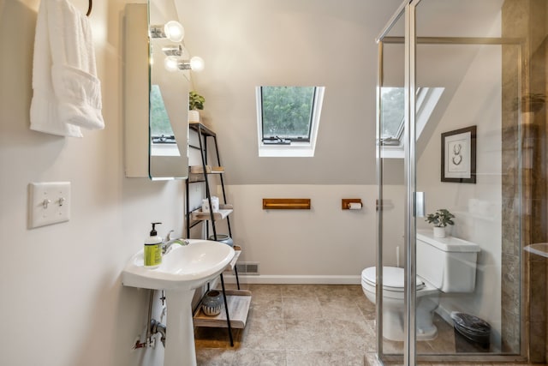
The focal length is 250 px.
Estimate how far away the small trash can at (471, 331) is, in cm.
153.7
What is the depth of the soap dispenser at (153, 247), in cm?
114.0
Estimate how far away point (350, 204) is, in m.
2.797
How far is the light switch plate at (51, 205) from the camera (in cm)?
73.1
